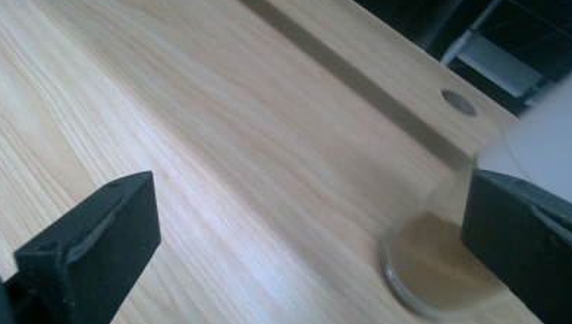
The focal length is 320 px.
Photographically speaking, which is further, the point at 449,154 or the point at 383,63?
the point at 383,63

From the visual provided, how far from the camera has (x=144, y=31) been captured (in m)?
0.224

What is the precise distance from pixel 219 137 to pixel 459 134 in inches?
8.83

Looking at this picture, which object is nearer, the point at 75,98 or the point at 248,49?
the point at 75,98

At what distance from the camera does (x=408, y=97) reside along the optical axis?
302 millimetres

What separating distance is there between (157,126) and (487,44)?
193.0 centimetres

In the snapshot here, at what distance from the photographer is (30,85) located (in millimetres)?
162

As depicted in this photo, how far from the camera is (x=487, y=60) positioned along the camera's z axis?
1.649m

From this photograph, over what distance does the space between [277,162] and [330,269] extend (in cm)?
6.8

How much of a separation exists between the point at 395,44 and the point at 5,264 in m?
0.394

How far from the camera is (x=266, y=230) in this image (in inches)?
6.39

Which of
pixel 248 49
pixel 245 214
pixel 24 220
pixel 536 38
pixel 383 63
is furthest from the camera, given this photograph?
pixel 536 38

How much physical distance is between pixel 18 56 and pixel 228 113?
11.8 cm

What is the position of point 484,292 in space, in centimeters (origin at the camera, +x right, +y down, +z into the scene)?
(8.5, 5.6, 13.9)

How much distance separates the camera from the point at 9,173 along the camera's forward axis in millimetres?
133

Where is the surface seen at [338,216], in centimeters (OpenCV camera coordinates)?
(3.0, 3.1, 18.4)

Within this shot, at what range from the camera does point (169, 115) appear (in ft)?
0.604

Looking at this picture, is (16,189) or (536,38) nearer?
(16,189)

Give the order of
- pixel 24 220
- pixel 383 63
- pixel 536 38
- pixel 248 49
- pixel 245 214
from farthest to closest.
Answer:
1. pixel 536 38
2. pixel 383 63
3. pixel 248 49
4. pixel 245 214
5. pixel 24 220

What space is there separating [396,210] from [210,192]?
117mm

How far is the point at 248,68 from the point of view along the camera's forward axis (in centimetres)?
24.4

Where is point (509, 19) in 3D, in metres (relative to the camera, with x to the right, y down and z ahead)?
(1.085, -0.691, 1.549)

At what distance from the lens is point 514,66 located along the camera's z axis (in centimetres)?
156.6
